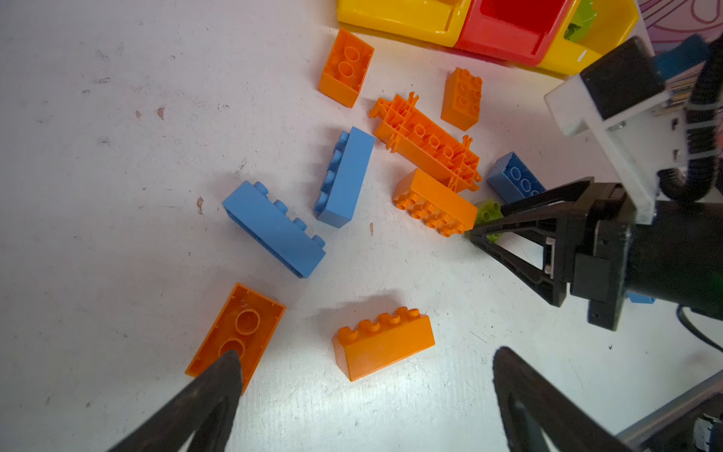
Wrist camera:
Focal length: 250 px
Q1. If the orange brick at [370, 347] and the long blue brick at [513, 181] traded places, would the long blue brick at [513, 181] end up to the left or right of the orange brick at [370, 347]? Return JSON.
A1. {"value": "left"}

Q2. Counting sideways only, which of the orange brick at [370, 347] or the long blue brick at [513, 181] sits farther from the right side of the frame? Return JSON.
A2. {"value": "the orange brick"}

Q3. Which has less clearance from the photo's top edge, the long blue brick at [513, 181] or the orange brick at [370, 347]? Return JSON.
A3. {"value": "the long blue brick"}

